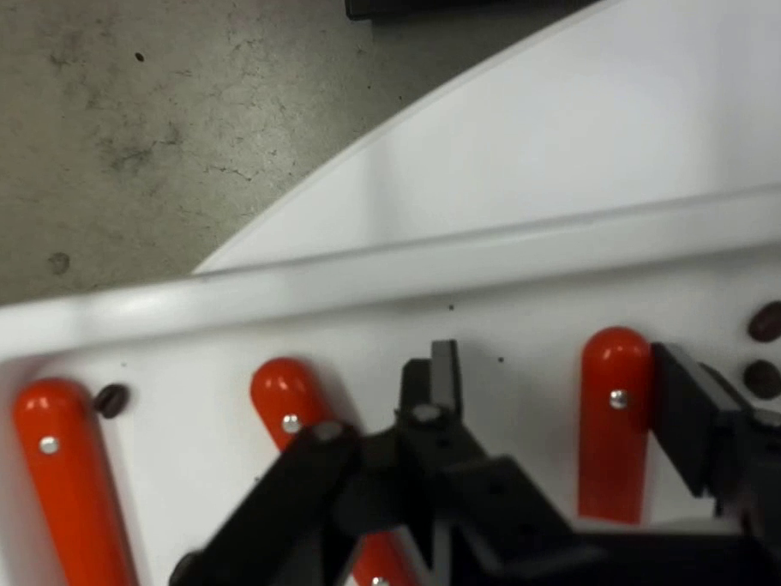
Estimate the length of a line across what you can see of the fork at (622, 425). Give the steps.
Physical size ≈ 1.8 cm
Edges: (579, 423), (650, 427)
Apparent size = √((650 − 579)² + (427 − 423)²) = 71 px
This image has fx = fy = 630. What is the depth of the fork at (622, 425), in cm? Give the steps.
Distance = focal length × physical size ÷ apparent size = 630 × 1.8 ÷ 71 = 16.0 cm
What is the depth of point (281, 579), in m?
0.09
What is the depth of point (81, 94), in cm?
91.4
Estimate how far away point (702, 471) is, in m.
0.14
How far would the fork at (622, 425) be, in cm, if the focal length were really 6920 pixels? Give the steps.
Distance = focal length × physical size ÷ apparent size = 6920 × 1.8 ÷ 71 = 175.4 cm
